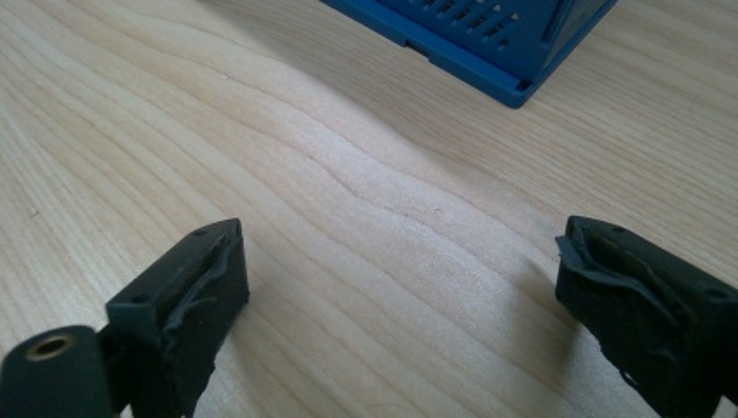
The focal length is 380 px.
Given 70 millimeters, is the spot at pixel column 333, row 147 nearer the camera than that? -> no
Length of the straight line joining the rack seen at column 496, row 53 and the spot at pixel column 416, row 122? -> 36 millimeters
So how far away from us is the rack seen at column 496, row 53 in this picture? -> 129 millimeters
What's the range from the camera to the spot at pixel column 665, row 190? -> 117 millimeters
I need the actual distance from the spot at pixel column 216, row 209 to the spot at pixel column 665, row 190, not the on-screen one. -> 138 millimeters
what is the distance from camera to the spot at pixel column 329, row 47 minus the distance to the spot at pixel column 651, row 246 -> 77 millimeters
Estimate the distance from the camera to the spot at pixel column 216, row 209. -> 114 millimeters
